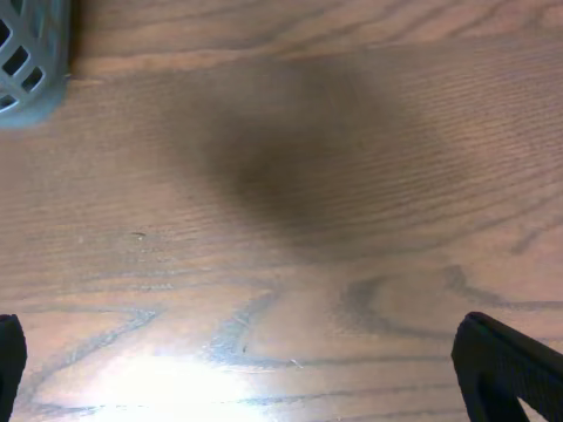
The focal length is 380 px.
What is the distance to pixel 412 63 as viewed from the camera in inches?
12.60

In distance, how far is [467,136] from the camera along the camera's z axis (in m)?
0.31

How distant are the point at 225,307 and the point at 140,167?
124 millimetres

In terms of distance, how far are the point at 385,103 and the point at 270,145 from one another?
9.9 centimetres

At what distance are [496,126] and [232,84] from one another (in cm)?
21.2

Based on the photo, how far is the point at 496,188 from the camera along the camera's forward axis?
0.31 meters

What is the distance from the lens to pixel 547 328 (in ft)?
0.95

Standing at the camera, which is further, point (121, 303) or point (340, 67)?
point (340, 67)

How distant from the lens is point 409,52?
322mm

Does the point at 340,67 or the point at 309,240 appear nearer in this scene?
the point at 309,240

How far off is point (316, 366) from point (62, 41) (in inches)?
12.07

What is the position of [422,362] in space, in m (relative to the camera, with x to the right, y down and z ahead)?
(0.098, 0.106, 0.275)

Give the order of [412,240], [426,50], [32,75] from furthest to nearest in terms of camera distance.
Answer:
[426,50]
[412,240]
[32,75]

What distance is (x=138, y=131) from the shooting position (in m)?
0.29

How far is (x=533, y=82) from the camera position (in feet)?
1.07

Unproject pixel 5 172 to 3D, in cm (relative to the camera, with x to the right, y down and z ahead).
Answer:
(-21.1, -2.9, 27.0)

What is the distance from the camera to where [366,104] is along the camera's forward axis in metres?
0.31

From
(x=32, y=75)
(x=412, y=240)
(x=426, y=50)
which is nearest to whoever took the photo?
(x=32, y=75)

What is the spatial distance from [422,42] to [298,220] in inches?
7.25

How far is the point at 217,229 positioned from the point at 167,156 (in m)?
0.07

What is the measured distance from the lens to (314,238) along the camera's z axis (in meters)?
0.28

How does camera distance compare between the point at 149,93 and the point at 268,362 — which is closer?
the point at 268,362

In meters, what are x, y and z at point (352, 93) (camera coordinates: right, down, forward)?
(0.056, -0.094, 0.310)
